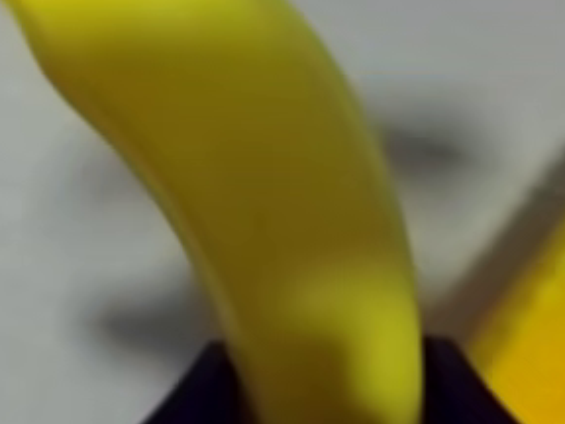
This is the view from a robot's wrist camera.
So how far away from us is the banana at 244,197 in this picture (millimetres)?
99 millimetres.
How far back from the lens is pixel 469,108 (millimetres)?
372 millimetres.
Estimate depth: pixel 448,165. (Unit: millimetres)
368 millimetres.
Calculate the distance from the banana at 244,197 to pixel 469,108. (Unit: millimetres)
295 millimetres.
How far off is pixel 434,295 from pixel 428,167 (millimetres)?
62 millimetres.
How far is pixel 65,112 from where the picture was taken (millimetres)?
361 millimetres.
